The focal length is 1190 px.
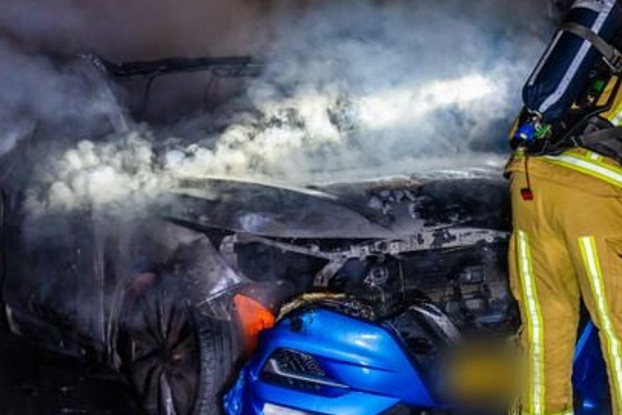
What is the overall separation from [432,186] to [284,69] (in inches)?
56.4

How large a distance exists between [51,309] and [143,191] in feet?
2.94

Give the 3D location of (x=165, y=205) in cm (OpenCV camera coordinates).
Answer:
(-66, -1, 539)

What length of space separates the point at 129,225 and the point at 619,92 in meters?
2.29

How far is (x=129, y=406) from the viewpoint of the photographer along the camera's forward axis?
5778 millimetres

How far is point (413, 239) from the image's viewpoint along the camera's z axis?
512cm

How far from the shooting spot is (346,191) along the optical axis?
559 cm

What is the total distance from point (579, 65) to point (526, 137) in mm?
348

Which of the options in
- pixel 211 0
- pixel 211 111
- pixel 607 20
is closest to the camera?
pixel 607 20

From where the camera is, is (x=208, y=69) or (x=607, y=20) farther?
(x=208, y=69)

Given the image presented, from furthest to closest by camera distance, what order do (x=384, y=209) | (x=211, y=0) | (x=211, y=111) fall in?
(x=211, y=0) → (x=211, y=111) → (x=384, y=209)

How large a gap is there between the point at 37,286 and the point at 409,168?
6.51 feet

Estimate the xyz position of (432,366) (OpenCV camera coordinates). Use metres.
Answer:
(0.49, 0.64, 4.80)

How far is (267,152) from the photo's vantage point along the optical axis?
6.29 m

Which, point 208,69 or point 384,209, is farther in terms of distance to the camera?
point 208,69

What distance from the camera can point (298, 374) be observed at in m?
4.73

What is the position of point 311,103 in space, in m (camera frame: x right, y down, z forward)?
(0.00, -0.57, 6.54)

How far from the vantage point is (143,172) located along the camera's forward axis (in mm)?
5664

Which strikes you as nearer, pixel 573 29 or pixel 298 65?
pixel 573 29

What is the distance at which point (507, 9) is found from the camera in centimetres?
743

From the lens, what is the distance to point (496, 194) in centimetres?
550

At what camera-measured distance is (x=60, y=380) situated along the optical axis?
6.30m

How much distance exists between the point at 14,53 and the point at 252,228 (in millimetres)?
2013
